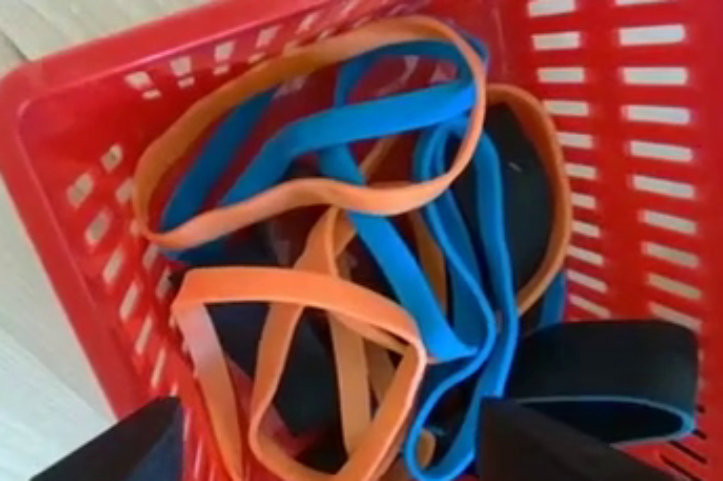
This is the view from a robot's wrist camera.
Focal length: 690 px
| the red basket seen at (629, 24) alignment move from the gripper's centerline | Right by 0.053 m, then up by 0.061 m |
| the red basket z-depth | 0.121 m |
